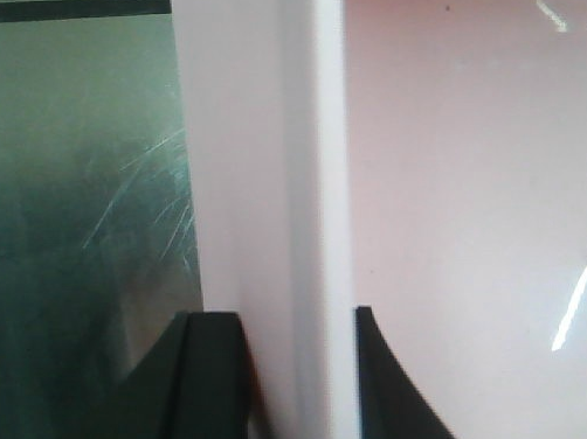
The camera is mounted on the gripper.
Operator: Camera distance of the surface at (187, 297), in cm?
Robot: 28.6
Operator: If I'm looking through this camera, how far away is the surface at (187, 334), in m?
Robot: 0.100
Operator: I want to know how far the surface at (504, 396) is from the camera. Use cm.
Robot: 20.3
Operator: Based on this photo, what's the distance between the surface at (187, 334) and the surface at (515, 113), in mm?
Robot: 150
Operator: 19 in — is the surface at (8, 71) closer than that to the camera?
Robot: yes
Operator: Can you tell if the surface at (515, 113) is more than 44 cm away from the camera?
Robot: no
